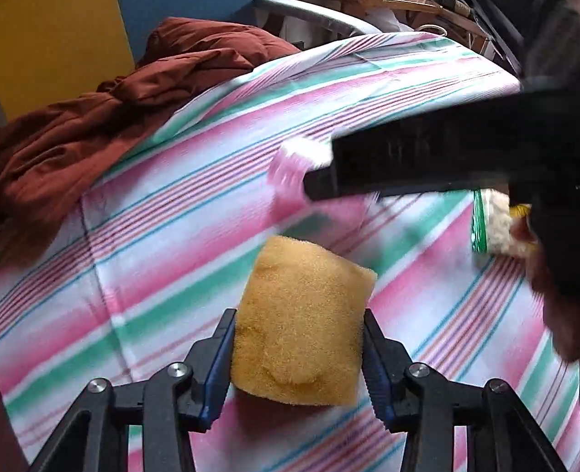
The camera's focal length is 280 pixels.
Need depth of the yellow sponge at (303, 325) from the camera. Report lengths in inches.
Maybe 4.0 in.
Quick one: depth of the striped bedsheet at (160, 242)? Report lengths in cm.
Approximately 16.0 cm.
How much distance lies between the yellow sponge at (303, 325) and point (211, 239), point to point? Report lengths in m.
That's roughly 0.087 m.
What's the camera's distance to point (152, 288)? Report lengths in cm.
I'd estimate 14.4 cm.
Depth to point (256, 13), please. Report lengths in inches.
About 25.0 in from the camera.
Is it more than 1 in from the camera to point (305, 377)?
Yes
